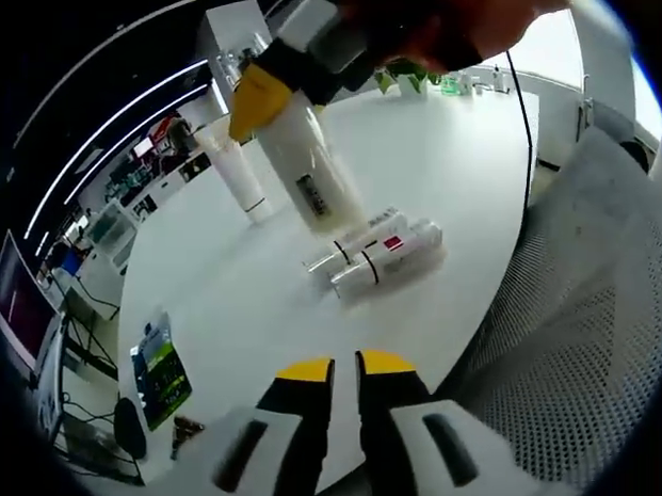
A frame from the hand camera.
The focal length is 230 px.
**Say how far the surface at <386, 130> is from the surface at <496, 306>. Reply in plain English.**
The distance of the surface at <386, 130> from the surface at <496, 306> is about 51.9 centimetres.

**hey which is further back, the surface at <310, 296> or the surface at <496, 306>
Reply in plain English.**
As for the surface at <310, 296> and the surface at <496, 306>, the farther away is the surface at <310, 296>.

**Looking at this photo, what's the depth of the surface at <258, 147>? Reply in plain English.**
In this image, the depth of the surface at <258, 147> is roughly 79.5 centimetres.

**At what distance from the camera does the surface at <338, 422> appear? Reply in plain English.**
The distance between the lens and the surface at <338, 422> is 13.5 centimetres.

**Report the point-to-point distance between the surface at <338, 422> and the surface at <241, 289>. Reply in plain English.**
The direct distance between the surface at <338, 422> and the surface at <241, 289> works out to 19.6 centimetres.

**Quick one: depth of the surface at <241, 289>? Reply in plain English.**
In this image, the depth of the surface at <241, 289> is roughly 26.8 centimetres.

